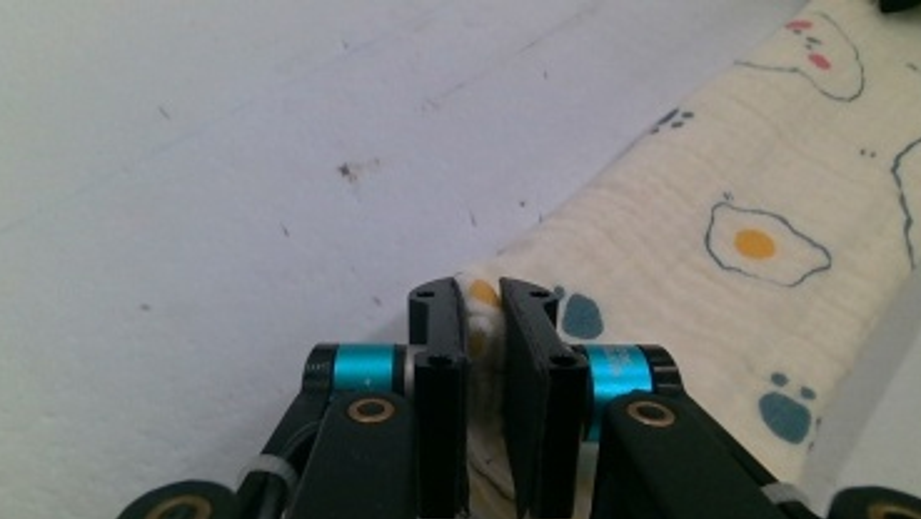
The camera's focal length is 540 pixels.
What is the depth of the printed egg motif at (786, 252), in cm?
13.4
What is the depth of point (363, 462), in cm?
6.1
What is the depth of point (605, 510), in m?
0.072
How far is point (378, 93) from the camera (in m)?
0.178
